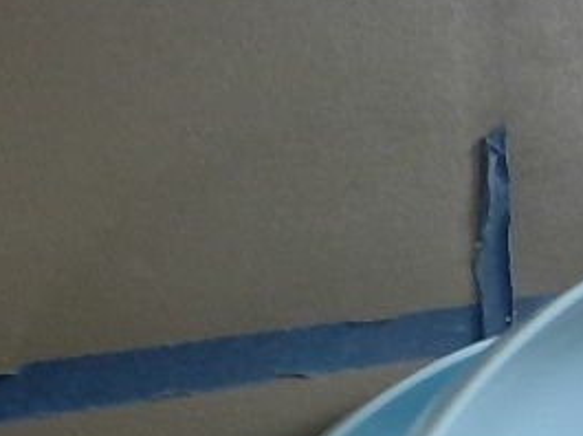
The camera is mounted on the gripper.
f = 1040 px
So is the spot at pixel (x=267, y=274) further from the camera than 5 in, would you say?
Yes
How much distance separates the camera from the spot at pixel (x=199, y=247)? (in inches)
The camera is 7.1 in from the spot at pixel (x=199, y=247).
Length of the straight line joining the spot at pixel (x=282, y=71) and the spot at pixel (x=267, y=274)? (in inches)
Somewhere around 1.4 in.
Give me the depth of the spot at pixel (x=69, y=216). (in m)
I'd say 0.171 m.
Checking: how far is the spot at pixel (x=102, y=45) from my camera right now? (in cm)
The depth is 17.6 cm.
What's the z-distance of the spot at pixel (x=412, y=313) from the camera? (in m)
Around 0.199 m.
